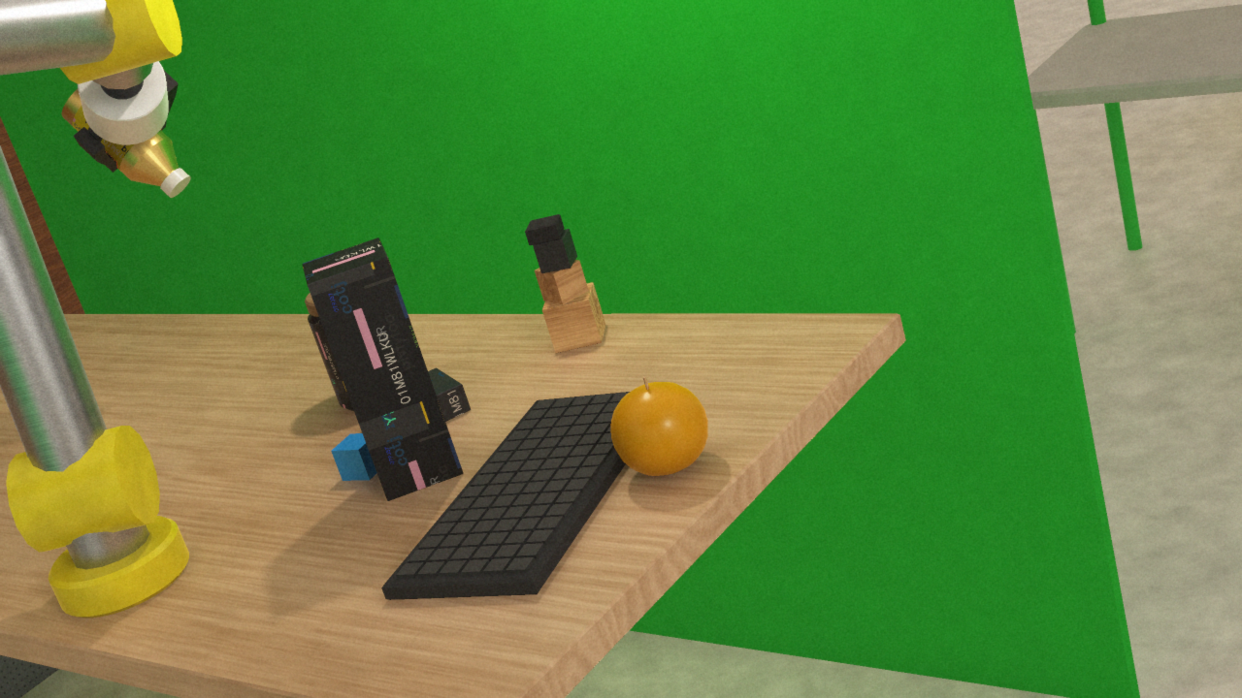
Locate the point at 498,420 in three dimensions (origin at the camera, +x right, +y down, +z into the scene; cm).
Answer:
(-11.3, 6.5, 146.1)

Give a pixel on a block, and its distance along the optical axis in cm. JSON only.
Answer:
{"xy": [544, 230], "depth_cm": 153.4}

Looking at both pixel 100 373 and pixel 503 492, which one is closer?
pixel 503 492

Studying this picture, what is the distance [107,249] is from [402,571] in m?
1.662

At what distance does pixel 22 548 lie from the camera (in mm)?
1491

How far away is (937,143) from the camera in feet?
5.574

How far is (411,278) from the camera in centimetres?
227.3

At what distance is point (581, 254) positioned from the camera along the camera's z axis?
2065mm

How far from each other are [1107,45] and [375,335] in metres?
1.926

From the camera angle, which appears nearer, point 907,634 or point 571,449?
point 571,449

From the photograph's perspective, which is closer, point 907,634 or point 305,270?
point 305,270

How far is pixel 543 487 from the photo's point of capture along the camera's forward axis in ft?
4.164

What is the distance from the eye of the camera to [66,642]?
128.4 cm

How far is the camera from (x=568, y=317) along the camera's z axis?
5.118 feet

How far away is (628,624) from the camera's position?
112.3 centimetres

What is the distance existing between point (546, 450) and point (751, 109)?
637 mm

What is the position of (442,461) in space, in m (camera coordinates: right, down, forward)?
(-0.153, 0.097, 1.365)

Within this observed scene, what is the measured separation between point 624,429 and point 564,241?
35.0 centimetres
